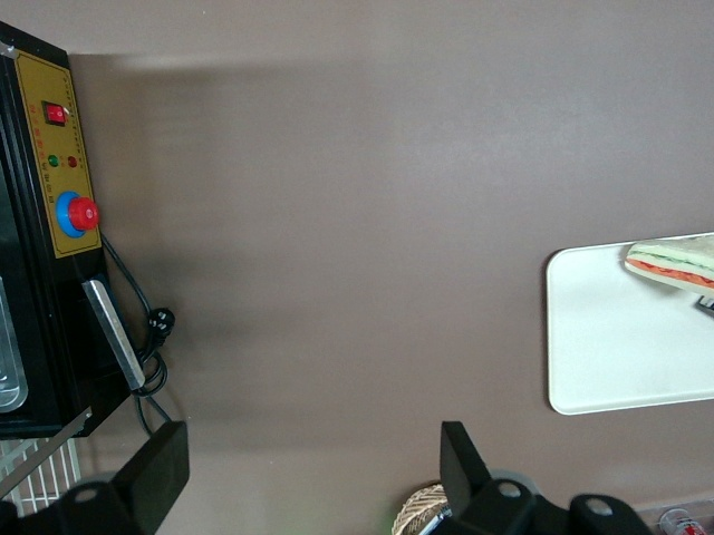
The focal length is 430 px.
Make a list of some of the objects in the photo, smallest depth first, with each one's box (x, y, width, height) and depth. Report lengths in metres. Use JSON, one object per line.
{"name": "sandwich", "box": [625, 235, 89, 63], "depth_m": 0.540}
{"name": "white wire rack", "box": [0, 409, 91, 107], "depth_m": 0.624}
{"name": "white rectangular tray", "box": [547, 242, 167, 173], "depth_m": 0.643}

